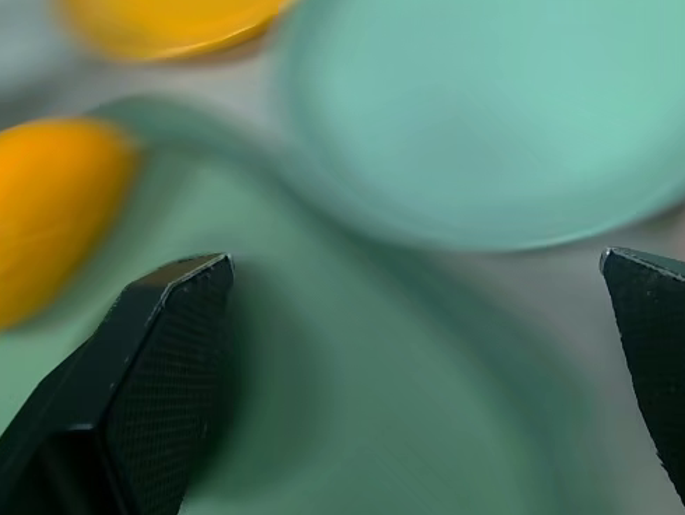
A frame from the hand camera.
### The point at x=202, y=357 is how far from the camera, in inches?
3.4in

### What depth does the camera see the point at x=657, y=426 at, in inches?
3.2in

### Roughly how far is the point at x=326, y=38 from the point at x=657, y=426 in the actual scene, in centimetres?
22.8cm

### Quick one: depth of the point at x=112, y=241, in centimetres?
23.4cm

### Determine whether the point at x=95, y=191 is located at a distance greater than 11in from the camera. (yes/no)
no

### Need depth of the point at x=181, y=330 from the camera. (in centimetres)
7.7cm

